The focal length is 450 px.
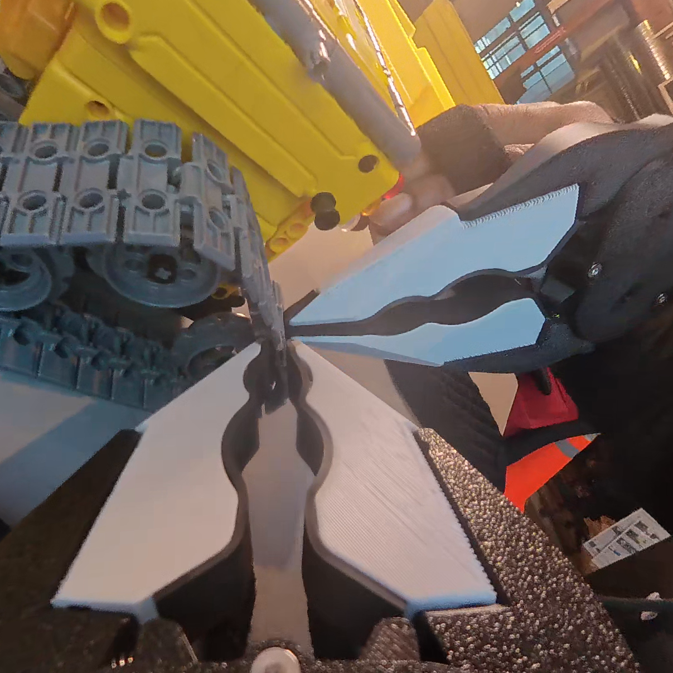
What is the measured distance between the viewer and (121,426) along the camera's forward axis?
0.474 ft

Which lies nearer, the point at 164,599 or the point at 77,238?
the point at 164,599

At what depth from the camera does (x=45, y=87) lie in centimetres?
10.4

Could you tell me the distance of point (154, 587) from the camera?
0.06 meters

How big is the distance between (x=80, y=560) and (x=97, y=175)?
81 millimetres

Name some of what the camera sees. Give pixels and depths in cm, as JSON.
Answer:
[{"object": "yellow model", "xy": [193, 29], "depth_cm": 10.3}]

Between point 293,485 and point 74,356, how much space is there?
112 millimetres

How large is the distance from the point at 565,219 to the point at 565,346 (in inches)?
2.33

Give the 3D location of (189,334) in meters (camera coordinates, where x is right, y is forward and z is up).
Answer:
(-0.049, 0.144, 0.000)

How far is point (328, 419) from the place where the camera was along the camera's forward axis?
0.323 ft

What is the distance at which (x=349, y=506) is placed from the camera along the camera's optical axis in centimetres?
7.6

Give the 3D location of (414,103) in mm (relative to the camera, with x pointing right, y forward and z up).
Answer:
(78, 536, 246)

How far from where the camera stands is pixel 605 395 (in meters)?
0.35

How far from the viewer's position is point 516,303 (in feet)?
0.58

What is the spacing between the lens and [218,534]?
0.07 meters

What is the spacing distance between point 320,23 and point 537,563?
0.12 meters
